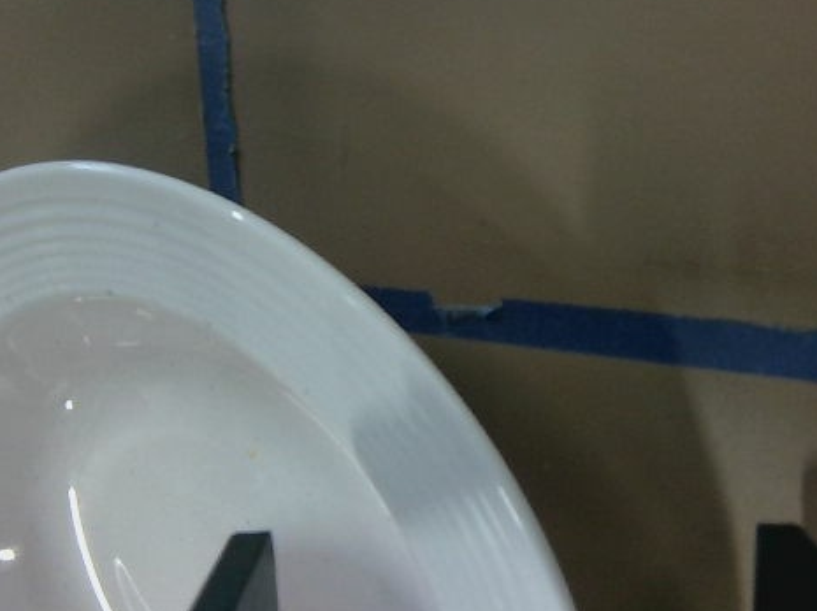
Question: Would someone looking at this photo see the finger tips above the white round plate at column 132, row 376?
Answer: No.

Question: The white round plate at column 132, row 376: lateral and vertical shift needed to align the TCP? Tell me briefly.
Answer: Move 90 millimetres left and 23 millimetres up.

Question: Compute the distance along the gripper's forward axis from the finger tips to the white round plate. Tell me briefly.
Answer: 43 millimetres ahead.

